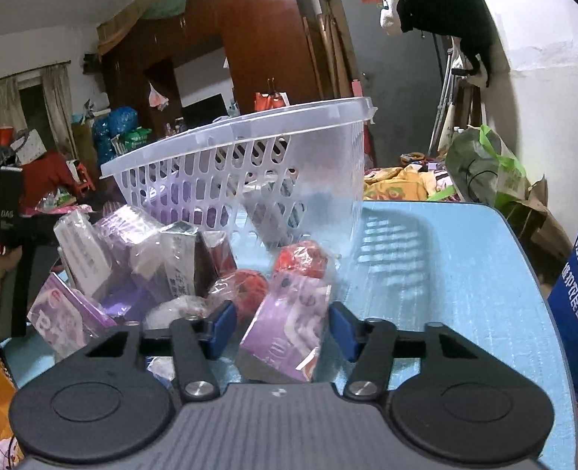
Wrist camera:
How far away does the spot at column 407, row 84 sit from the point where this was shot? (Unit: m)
roughly 2.051 meters

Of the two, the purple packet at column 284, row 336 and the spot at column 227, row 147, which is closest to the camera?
the purple packet at column 284, row 336

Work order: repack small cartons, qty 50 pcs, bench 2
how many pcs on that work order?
50 pcs

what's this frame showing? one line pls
A black gripper at the bottom of the frame is in front of a pile of small packets and round items on a light blue table, with a white slotted basket behind them.

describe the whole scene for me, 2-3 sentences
A light blue tabletop holds a heap of small wrapped packets and some reddish round items, next to a white plastic basket with slotted sides. Black gripper fingers reach in from the bottom edge. Behind the table is a cluttered room with brown wooden furniture, a curtain, and assorted bags and cloths.

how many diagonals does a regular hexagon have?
A regular hexagon has 9 diagonals.

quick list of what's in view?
Black gripper fingers, small purple, white and dark packets, reddish round items, a white plastic basket, a blue tabletop, and bags and cloths in the background.

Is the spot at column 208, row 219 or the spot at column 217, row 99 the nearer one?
the spot at column 208, row 219

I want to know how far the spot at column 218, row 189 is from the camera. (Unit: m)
roughly 0.218 meters

